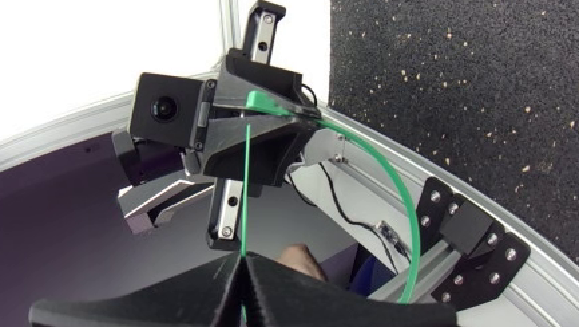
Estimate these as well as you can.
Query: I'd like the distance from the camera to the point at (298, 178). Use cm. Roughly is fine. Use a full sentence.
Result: Along the camera's viewing axis, the point at (298, 178) is 69 cm out.
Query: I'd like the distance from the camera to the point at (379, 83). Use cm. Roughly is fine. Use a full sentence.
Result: Along the camera's viewing axis, the point at (379, 83) is 40 cm out.
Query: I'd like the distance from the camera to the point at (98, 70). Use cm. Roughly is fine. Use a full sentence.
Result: Along the camera's viewing axis, the point at (98, 70) is 59 cm out.
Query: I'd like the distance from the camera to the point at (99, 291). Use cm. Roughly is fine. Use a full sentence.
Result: Along the camera's viewing axis, the point at (99, 291) is 120 cm out.
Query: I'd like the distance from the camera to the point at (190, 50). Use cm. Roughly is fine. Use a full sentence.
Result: Along the camera's viewing axis, the point at (190, 50) is 71 cm out.
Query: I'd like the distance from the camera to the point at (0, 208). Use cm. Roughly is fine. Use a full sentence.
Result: Along the camera's viewing axis, the point at (0, 208) is 153 cm out.
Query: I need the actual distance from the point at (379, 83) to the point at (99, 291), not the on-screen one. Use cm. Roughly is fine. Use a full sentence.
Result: From the point at (379, 83) to the point at (99, 291) it is 152 cm.
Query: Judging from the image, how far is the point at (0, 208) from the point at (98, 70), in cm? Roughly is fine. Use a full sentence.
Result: The vector from the point at (0, 208) to the point at (98, 70) has a length of 208 cm.
